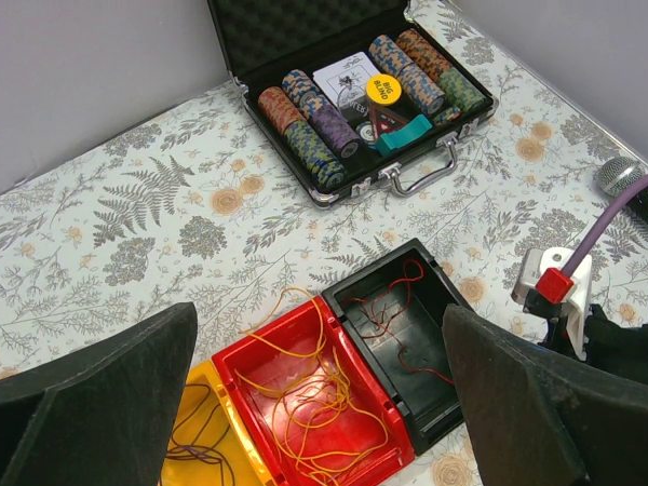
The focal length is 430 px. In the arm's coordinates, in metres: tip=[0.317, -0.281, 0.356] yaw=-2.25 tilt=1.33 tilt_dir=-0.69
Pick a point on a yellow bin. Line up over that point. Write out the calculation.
Yellow bin: pixel (192, 485)
Going straight down, the gripper lands at: (309, 417)
Gap right in the picture ≈ -0.114 m
Gap up in the picture ≈ -0.066 m
Picture right, in the arm's axes = (cos(yaw), sin(yaw)) = (cos(-2.25), sin(-2.25)) = (-0.628, -0.778)
Picture up, in the arm's axes = (-sin(yaw), cos(yaw)) = (0.778, -0.628)
Move = gap right · picture right + gap up · picture up = -0.114 · (-0.628, -0.778) + (-0.066) · (0.778, -0.628) = (0.020, 0.130) m
New position = tip + move = (0.317, -0.281) + (0.020, 0.130) = (0.337, -0.151) m
Length of the move = √(0.020² + 0.130²) = 0.132 m
Lined up before moving (within 0.02 m)? 0.132 ≥ 0.02, so no
